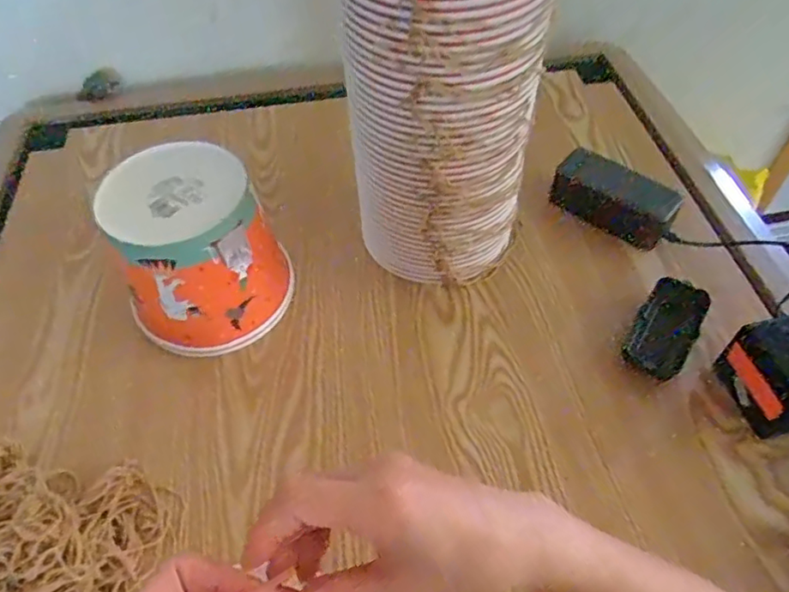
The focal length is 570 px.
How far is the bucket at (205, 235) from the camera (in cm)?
53.3
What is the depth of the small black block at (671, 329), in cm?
54.5
